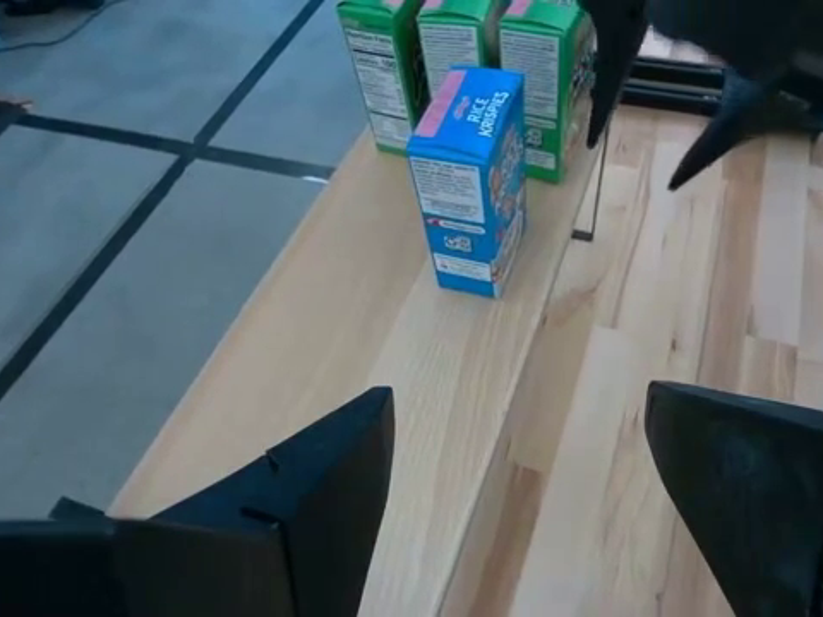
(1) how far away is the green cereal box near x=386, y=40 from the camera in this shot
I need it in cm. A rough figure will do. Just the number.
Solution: 36
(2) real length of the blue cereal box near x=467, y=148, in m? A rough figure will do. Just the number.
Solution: 0.13
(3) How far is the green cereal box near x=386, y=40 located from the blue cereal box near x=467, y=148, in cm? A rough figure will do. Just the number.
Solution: 14
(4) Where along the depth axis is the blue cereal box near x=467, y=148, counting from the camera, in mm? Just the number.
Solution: 273
